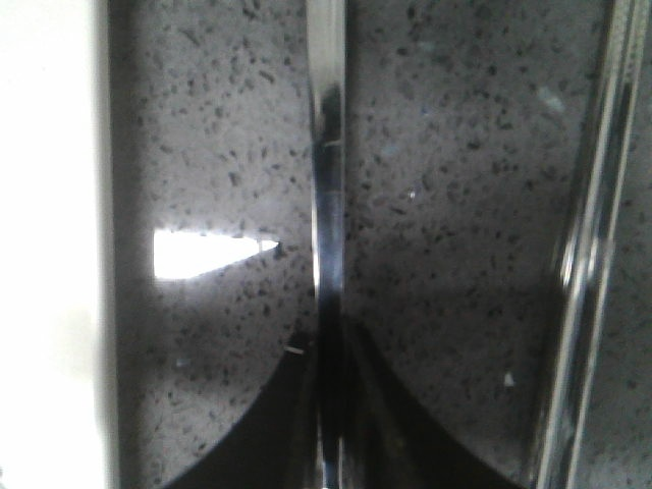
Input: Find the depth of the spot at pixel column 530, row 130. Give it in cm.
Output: 11.6 cm.
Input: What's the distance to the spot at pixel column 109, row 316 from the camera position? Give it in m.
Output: 0.123 m.
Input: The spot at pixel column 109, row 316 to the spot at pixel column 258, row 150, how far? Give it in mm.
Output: 54 mm.
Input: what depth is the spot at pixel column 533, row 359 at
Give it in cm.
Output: 12.5 cm.
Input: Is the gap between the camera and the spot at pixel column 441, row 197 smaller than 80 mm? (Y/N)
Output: N.
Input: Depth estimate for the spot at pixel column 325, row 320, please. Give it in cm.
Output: 12.2 cm.
